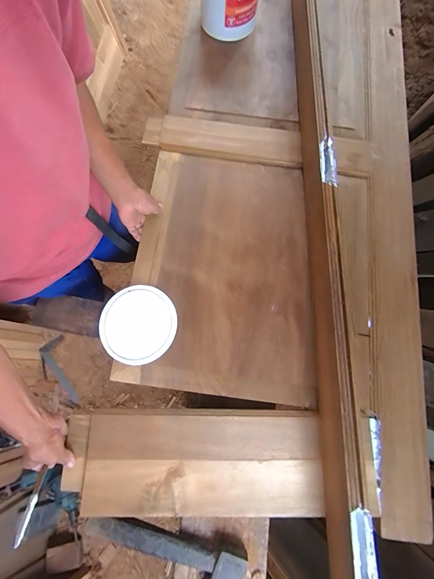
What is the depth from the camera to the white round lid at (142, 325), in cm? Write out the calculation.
Edges: (138, 284), (137, 366)
Actual size across the line of sight ≈ 18.4 cm
Apparent size = √((138 - 137)² + (366 - 284)²) = 82 px
Focal length ≈ 260 px
Depth = focal length · actual size / apparent size = 260 · 18.4 / 82 = 58.3 cm
